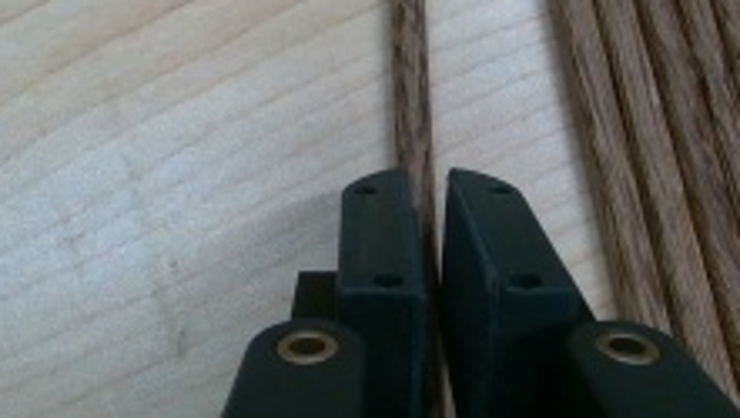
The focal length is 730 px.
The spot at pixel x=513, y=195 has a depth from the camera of 9.1 centimetres.
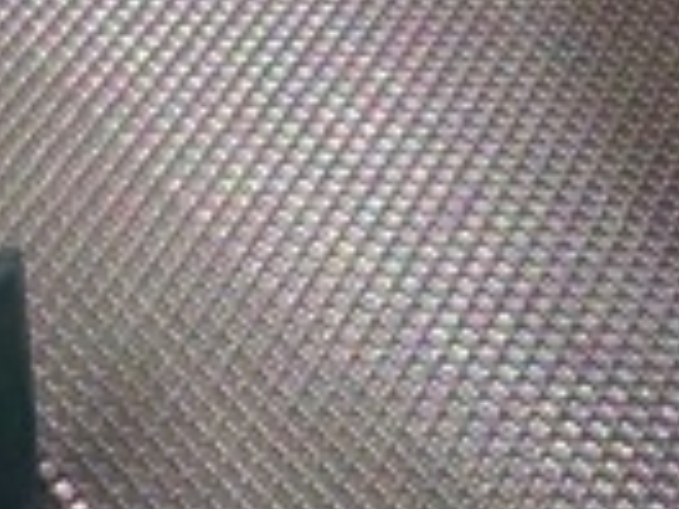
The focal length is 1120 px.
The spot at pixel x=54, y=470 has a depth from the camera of 10.5 centimetres.
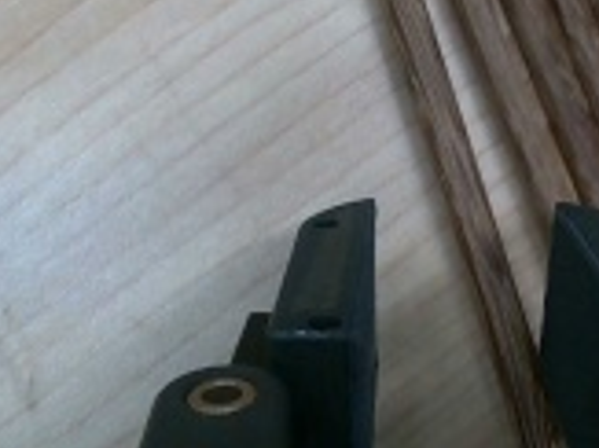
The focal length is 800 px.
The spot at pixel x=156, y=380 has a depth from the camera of 11.0 centimetres.
